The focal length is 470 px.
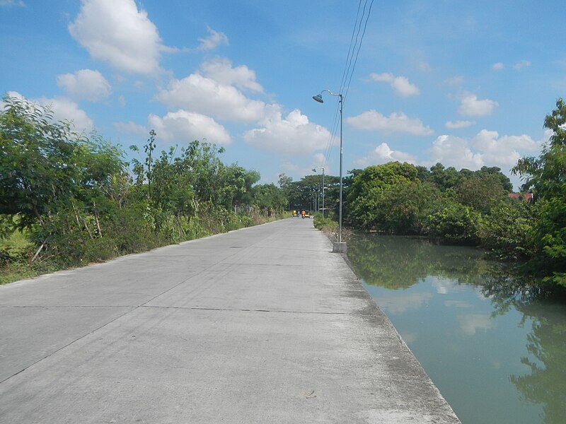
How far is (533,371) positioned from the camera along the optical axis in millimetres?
6613

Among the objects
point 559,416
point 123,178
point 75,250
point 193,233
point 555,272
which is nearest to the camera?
point 559,416

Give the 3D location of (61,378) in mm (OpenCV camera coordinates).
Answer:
(-2202, 1654, 4637)

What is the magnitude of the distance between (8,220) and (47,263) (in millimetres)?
1414

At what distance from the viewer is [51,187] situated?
11891 mm

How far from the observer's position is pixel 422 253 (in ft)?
83.8

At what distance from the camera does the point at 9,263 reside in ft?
37.3

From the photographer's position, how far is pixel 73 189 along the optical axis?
1319 cm

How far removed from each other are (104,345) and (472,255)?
22240 mm

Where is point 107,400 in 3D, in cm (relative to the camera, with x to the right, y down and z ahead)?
(-156, 167, 414)

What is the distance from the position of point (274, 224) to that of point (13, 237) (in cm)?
4610

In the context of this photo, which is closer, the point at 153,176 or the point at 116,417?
the point at 116,417

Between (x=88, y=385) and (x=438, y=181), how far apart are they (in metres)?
72.8

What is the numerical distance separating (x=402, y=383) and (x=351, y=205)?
4887 cm

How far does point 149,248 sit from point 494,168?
7269cm

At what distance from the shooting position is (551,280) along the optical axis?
11.5 meters

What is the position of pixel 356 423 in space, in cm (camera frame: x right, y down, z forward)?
(59, 172, 379)

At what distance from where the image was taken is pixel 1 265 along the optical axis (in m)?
11.3

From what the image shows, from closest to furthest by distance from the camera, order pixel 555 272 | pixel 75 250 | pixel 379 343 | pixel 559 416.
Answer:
pixel 559 416 → pixel 379 343 → pixel 555 272 → pixel 75 250

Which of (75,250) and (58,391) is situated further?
(75,250)

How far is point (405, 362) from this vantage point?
548cm

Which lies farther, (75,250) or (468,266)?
(468,266)

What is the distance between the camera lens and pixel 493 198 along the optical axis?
32250mm
